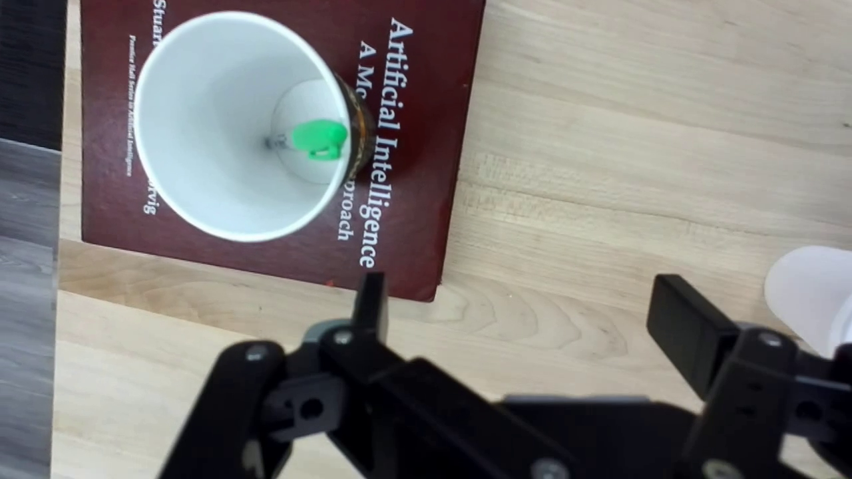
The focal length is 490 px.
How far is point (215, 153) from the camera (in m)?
0.239
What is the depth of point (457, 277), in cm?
34.4
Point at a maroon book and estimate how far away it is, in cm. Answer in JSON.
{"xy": [131, 221], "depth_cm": 32.2}
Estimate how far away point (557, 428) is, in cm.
8.9
